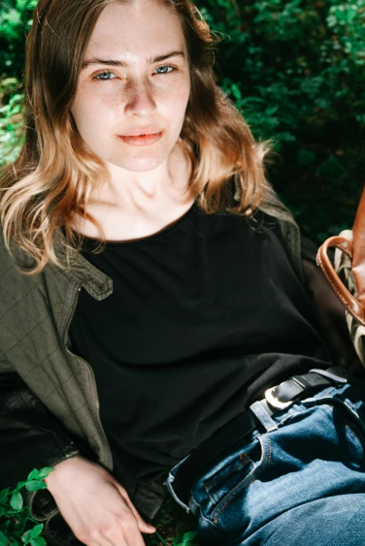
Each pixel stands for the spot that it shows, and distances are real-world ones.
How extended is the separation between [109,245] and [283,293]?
2.20 feet

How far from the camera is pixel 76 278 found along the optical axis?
2307 millimetres

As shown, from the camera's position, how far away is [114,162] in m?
2.25

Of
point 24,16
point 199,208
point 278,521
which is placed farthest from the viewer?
point 24,16

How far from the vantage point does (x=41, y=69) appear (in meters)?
2.20

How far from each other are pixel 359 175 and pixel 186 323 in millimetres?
1740

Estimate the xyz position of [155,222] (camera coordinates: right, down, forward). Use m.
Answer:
(-0.09, -0.18, 2.43)

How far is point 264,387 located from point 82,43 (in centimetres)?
130

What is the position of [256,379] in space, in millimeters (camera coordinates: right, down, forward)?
(262, 377, 2432)

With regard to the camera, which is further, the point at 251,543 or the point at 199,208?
the point at 199,208

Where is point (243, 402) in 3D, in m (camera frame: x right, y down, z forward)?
(0.21, 0.45, 2.41)

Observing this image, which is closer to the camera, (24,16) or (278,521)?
(278,521)

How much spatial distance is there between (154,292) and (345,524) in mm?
942

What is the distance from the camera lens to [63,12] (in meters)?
2.07

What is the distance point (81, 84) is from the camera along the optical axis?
211 cm

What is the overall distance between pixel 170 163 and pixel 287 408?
98cm

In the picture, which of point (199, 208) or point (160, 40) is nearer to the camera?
point (160, 40)

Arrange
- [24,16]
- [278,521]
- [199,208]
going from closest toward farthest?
1. [278,521]
2. [199,208]
3. [24,16]

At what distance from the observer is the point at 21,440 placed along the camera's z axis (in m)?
2.44

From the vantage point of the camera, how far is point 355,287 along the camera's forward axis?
7.75 feet

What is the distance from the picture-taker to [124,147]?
2185 mm

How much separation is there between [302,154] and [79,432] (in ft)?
6.30

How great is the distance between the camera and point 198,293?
94.4 inches
